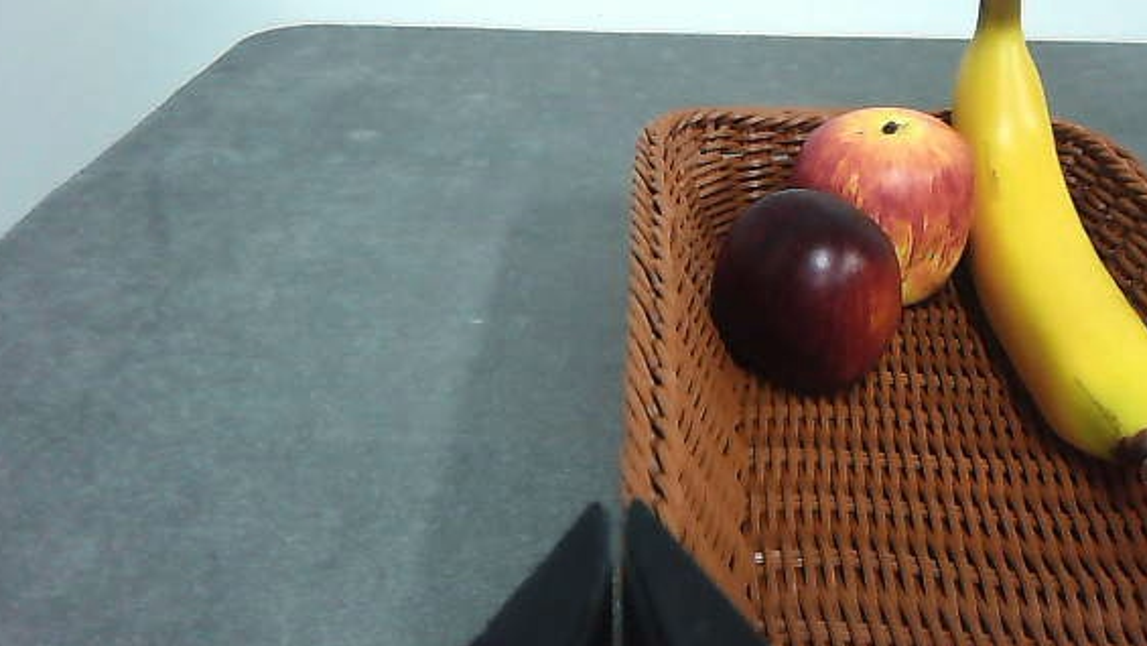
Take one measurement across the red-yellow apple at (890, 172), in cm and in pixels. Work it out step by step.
Actual size ≈ 6.8 cm
Endpoints: (840, 116), (961, 251)
Size in pixels = sqrt((961 - 840)^2 + (251 - 116)^2) = 181 px
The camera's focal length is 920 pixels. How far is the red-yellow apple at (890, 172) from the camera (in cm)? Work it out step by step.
Distance from the camera = focal length * actual size / size in pixels = 920 * 6.8 / 181 = 34.6 cm
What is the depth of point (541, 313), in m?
0.38
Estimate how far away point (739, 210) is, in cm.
41.0
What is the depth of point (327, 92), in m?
0.60
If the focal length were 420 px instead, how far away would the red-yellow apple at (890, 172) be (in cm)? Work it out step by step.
Distance from the camera = focal length * actual size / size in pixels = 420 * 6.8 / 181 = 15.8 cm
